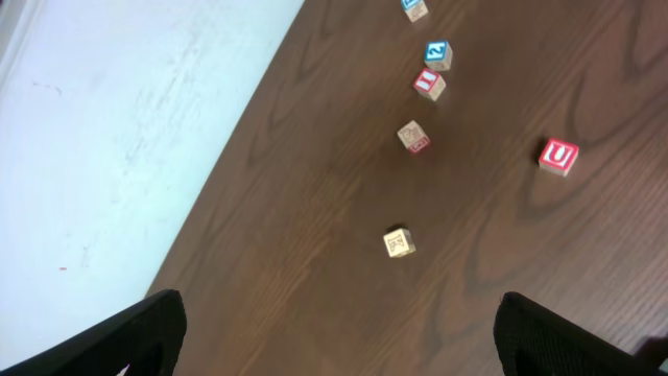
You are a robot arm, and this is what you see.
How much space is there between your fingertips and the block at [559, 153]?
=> 38.2 cm
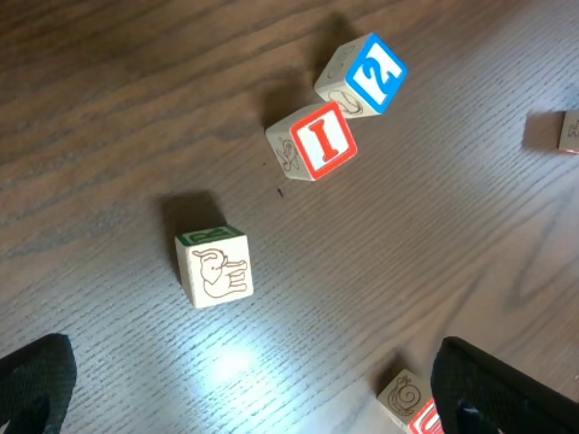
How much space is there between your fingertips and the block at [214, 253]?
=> 8.7 cm
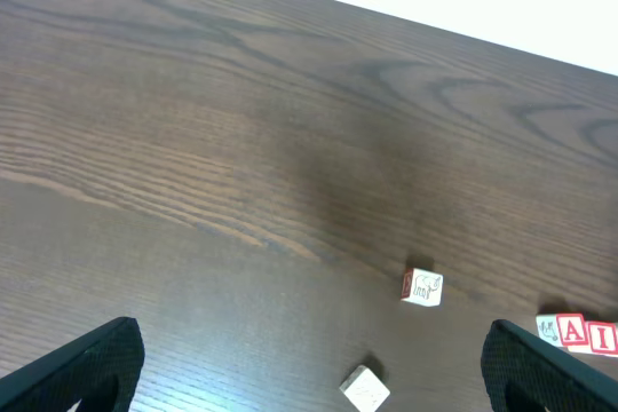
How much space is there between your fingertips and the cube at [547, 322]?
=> 37.9 cm
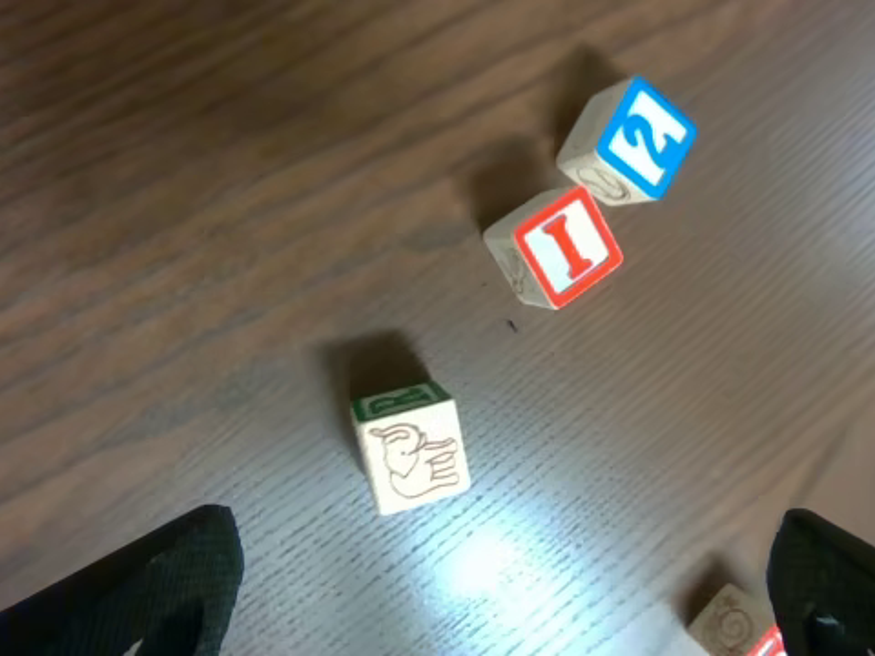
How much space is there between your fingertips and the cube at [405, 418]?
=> 8.5 cm
